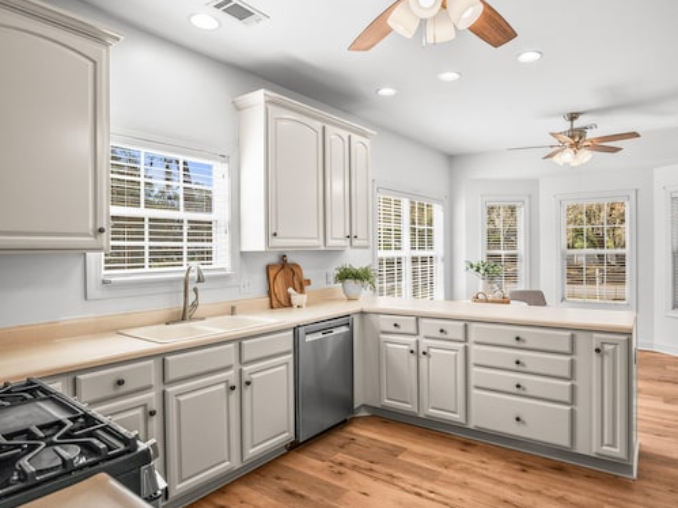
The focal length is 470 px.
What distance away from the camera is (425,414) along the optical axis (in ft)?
11.0

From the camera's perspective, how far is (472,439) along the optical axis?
10.4 ft

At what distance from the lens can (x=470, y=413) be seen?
10.3 feet

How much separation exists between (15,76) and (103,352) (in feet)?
4.04

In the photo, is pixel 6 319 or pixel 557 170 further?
pixel 557 170

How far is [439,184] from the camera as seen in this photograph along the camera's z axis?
6472 mm

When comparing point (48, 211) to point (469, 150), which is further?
point (469, 150)

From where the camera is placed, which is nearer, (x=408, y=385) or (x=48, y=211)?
(x=48, y=211)

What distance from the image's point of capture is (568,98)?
13.8 ft

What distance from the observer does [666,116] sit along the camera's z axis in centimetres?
470

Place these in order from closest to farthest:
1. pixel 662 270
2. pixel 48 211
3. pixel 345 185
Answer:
pixel 48 211
pixel 345 185
pixel 662 270

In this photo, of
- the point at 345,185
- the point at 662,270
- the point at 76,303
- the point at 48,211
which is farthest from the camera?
the point at 662,270

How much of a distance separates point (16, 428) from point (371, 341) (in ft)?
8.67

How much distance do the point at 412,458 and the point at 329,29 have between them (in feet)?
8.98

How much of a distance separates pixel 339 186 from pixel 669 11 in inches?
96.7

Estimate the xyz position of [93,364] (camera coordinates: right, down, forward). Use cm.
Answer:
(-103, 47, 206)

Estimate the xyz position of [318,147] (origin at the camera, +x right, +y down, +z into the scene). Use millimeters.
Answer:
(-152, -832, 3725)

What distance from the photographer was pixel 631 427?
99.2 inches

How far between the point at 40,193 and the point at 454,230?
5.49 meters

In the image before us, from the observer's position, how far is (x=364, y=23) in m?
2.89

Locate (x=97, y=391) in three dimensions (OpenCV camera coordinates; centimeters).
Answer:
(-103, 59, 208)

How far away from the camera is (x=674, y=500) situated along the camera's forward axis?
2.32 metres

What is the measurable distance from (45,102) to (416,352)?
260cm
